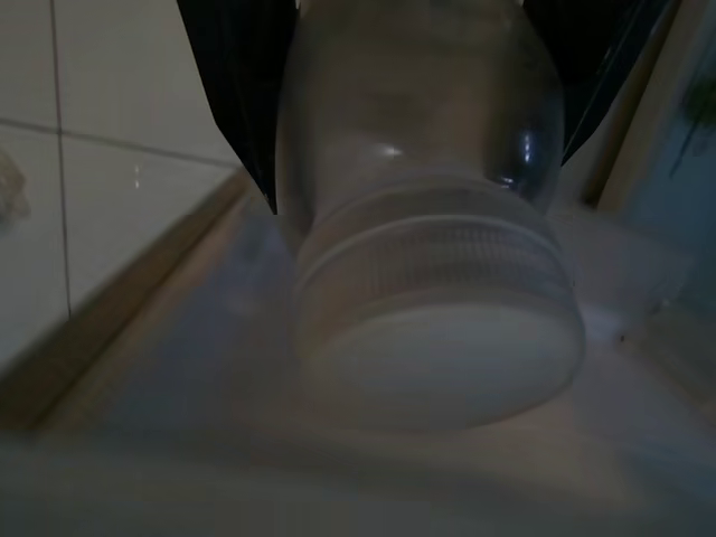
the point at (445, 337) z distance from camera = 60 mm
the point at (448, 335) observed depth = 59 mm
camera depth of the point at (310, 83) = 71 mm
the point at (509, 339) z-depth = 61 mm
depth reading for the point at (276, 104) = 75 mm
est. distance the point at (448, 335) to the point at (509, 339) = 9 mm
